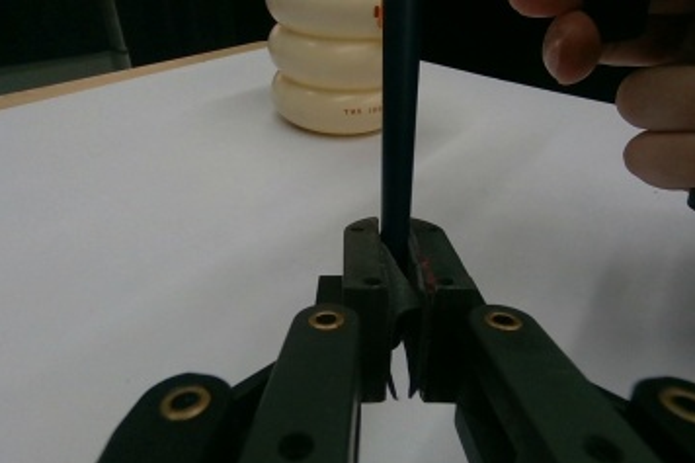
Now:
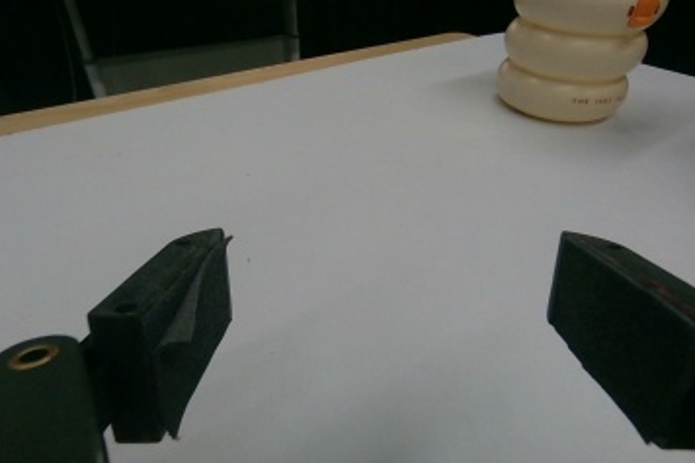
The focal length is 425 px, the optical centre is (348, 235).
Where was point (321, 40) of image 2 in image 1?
[156, 54]
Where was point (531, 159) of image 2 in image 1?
[304, 182]
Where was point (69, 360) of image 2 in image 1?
on the gripper
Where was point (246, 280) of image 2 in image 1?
out of view
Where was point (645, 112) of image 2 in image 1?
[432, 115]
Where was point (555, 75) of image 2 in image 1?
[324, 85]
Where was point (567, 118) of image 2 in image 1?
[347, 130]
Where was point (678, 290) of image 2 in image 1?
on the gripper
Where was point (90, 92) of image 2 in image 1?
out of view
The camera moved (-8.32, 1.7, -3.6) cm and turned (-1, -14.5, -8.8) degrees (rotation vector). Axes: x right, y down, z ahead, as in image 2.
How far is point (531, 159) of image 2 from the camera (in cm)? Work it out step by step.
Same point in image 1: (304, 182)
Lens distortion: small
Without the rotation = (304, 182) rotated by (1, 14.5, 8.8) degrees = (421, 176)
Disparity in x = 421 − 531 = -110 px
Pixels from centre = 421 − 348 = 73 px
Depth = (focal length × move right − pixels from centre × move ahead) ÷ disparity = (425 × (-8.32) − 73 × (-3.6)) ÷ (-110) = (-3536 − (-262.8)) ÷ (-110) = -3273.2 ÷ (-110) = 29.8 cm
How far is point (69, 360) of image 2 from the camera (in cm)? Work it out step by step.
Same point in image 1: it moves with the camera, so can't triangulate
Estimated depth ≈ 6.0 cm
